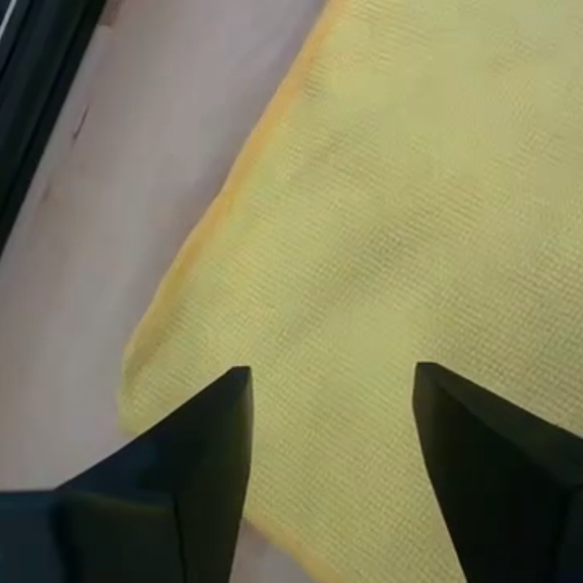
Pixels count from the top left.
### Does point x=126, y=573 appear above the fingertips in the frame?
no

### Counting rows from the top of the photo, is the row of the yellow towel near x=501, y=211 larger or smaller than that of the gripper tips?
smaller

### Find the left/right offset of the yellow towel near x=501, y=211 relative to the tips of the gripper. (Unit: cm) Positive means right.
+5.6

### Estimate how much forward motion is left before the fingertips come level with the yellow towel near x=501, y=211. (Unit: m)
0.061

